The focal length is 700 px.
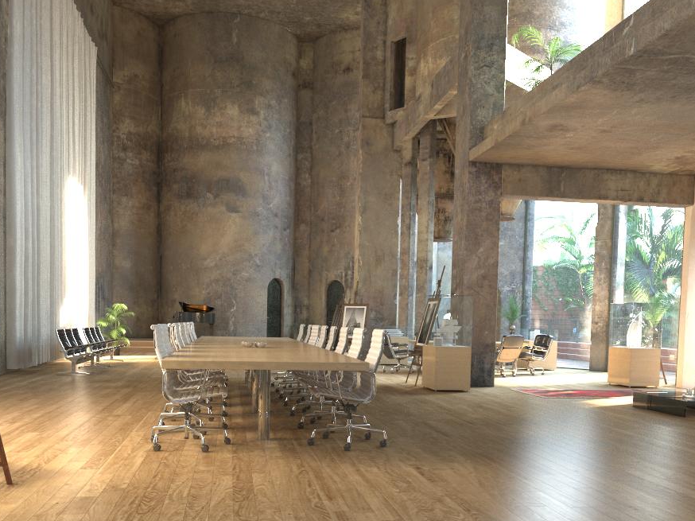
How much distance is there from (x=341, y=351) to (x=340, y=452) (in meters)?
2.21

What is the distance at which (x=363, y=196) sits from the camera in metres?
19.1

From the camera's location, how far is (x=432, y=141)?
734 inches

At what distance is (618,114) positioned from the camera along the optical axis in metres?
9.52

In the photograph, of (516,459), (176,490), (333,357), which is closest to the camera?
(176,490)

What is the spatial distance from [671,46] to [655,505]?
4937 millimetres

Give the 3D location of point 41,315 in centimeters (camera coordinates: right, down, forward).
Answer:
(-633, 113, 1444)

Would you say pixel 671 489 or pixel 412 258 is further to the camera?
pixel 412 258

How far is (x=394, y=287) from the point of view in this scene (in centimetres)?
1904

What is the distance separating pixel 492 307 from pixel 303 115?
1719 cm

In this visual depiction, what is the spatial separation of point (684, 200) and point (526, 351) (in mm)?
5530

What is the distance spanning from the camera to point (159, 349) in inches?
220

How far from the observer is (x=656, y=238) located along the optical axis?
35.2 metres

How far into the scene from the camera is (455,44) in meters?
16.1

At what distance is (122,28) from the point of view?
82.8ft

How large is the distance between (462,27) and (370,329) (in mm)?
8385

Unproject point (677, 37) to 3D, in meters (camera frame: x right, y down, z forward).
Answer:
(3.15, -2.09, 7.07)

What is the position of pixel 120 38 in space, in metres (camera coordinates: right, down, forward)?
(-7.72, -7.44, 25.14)

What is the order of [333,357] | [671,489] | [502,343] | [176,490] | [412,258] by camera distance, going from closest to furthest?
[176,490] < [671,489] < [333,357] < [502,343] < [412,258]

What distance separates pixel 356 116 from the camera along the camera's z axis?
26195mm

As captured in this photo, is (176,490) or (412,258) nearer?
(176,490)

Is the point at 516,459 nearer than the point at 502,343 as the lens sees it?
Yes

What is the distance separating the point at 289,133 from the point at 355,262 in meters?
8.95
